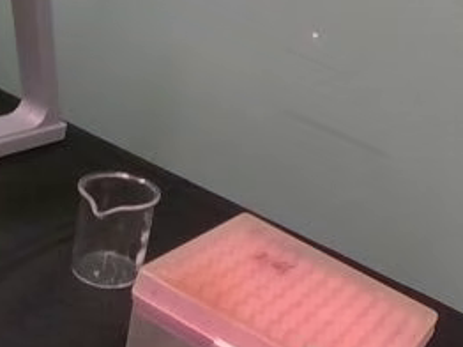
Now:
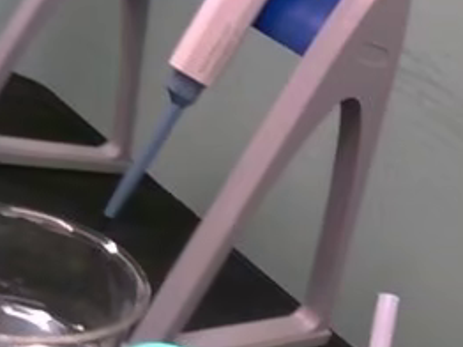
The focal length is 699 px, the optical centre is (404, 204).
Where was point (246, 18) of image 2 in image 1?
out of view
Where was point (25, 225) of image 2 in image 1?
out of view
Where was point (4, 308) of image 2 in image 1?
out of view
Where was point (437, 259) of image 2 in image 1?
[203, 44]
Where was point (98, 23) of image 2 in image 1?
out of view
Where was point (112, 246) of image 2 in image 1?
out of view
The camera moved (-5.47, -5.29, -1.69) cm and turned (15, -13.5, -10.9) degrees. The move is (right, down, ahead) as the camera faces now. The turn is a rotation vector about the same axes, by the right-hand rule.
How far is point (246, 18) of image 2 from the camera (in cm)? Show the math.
Same point in image 1: out of view, so can't triangulate
Depth ≈ 41.3 cm
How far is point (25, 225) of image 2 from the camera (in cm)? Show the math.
Same point in image 1: out of view, so can't triangulate
Depth ≈ 28.2 cm
